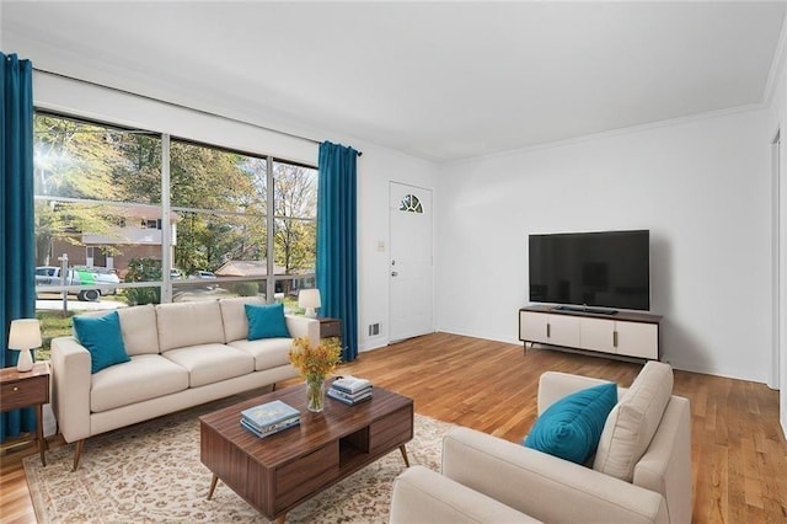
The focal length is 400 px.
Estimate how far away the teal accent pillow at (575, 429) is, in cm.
141.2
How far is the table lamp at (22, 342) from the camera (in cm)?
257.2
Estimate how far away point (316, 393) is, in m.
2.305
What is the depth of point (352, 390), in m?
2.504
